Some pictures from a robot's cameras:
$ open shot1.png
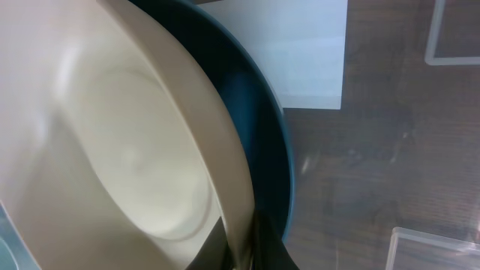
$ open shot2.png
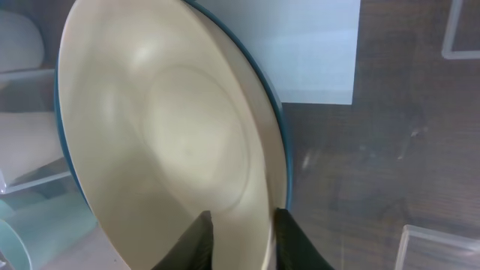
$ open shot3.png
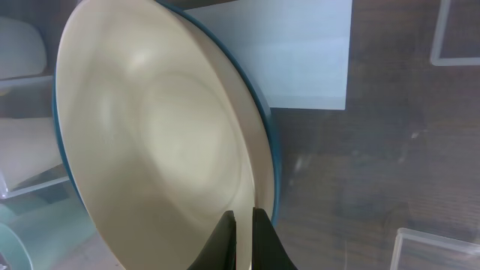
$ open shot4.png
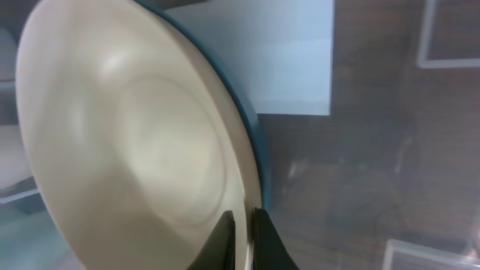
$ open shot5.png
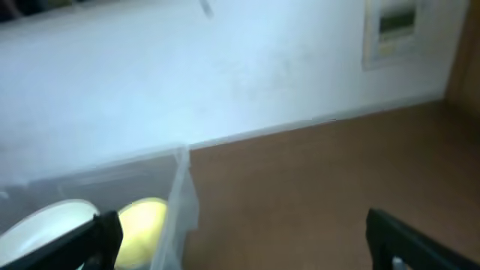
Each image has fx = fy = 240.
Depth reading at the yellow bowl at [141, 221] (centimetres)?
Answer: 43.2 cm
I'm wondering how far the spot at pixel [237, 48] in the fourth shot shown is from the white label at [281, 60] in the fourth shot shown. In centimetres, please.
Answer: 3.1 cm
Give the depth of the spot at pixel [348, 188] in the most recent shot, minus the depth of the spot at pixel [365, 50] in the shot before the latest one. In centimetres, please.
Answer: 31.7 cm
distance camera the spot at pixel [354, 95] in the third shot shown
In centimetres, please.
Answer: 14.9 cm
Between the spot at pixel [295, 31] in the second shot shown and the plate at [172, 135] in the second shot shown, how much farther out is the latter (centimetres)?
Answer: 5.5 cm
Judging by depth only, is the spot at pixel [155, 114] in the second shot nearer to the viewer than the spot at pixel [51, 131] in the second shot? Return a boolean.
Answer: true
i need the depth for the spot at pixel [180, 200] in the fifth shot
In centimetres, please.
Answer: 35.6 cm
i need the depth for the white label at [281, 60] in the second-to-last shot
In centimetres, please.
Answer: 15.0 cm
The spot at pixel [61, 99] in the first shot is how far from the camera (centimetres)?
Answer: 15.9 cm
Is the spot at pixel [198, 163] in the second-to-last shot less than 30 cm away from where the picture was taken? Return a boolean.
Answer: true
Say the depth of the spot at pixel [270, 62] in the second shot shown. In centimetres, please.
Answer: 16.6 cm
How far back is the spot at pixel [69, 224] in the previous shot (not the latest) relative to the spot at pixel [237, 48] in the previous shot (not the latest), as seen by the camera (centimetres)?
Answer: 3.5 cm
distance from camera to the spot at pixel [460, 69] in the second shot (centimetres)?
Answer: 12.3 cm
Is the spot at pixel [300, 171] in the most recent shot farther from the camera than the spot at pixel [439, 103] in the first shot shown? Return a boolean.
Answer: true
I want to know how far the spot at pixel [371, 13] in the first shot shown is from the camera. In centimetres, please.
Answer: 13.4 cm
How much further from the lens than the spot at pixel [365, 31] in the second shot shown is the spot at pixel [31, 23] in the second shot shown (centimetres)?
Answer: 13.2 cm
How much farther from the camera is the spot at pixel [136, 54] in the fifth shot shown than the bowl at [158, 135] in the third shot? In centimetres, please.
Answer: 32.5 cm
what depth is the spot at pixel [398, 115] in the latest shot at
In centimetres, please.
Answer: 59.0 cm
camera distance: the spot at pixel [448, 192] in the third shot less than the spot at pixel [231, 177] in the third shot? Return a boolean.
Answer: true
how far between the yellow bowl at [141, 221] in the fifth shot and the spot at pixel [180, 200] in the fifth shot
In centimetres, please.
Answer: 13.1 cm
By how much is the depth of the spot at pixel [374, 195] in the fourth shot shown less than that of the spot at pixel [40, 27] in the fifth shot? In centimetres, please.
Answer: 36.3 cm
